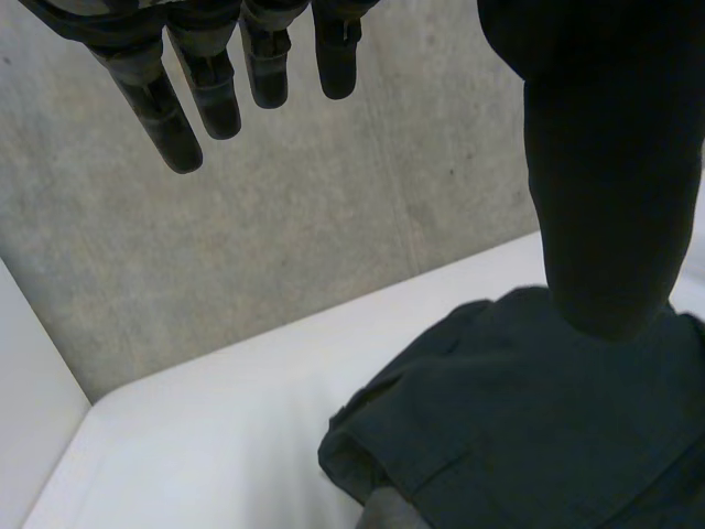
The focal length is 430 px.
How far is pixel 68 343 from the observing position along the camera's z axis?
0.65m

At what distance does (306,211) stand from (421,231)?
19.7 centimetres

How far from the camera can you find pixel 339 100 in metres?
0.64

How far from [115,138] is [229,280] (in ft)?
0.83

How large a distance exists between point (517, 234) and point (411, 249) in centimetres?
20.0

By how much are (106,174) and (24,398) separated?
1.002 feet

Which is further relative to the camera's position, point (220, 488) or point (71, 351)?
point (71, 351)

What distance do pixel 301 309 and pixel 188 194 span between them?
0.25m

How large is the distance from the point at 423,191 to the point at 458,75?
0.606ft

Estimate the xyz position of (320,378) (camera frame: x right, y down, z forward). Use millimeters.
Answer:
(-44, 146, 571)

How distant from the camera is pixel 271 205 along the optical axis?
659mm

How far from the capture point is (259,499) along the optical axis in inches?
16.52

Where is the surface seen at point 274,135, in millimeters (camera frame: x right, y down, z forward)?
(-115, -195, 631)

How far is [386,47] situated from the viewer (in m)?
0.63

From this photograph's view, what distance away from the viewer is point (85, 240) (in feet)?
2.01

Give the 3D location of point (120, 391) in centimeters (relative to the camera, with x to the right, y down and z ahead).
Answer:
(-36.3, 19.3, 66.9)

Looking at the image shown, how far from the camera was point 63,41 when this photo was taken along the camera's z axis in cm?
53.8

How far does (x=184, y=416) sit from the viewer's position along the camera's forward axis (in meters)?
0.57

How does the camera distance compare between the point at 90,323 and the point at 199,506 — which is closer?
the point at 199,506

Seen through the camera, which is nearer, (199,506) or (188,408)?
(199,506)

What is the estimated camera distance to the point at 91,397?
0.67 metres
